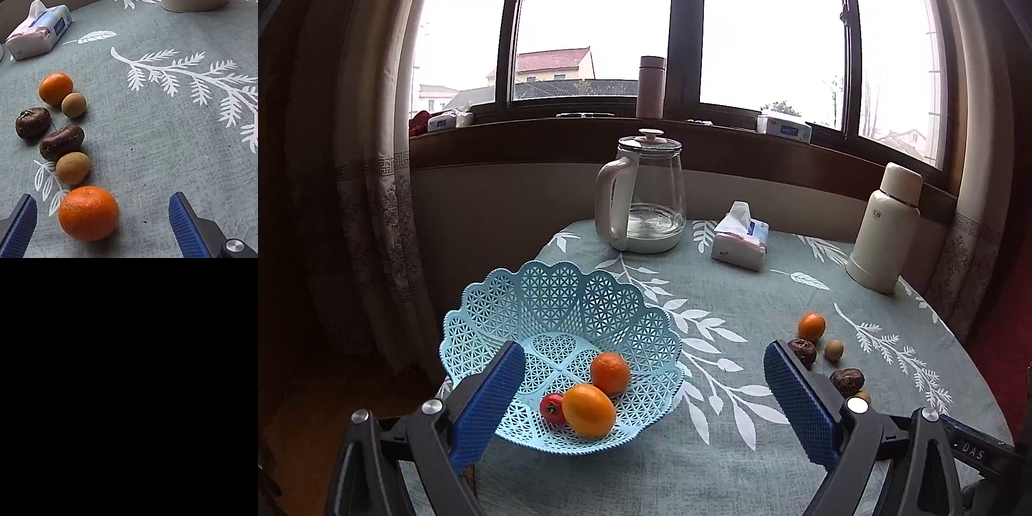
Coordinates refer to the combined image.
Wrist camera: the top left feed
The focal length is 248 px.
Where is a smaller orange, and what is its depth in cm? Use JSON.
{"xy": [56, 88], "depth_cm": 28.2}
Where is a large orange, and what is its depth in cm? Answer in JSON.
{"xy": [88, 212], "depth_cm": 14.7}
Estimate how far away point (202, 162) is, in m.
0.174
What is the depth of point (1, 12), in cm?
60.5
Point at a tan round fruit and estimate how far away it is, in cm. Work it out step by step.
Position in the image: (73, 167)
Opposite edges: (61, 181), (85, 153)
Size in pixels = sqrt((85 - 61)^2 + (181 - 153)^2) = 37 px
Physical size ≈ 3.0 cm
Distance = focal length * physical size / size in pixels = 248 * 3.0 / 37 = 20.1 cm
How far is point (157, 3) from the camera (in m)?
0.428
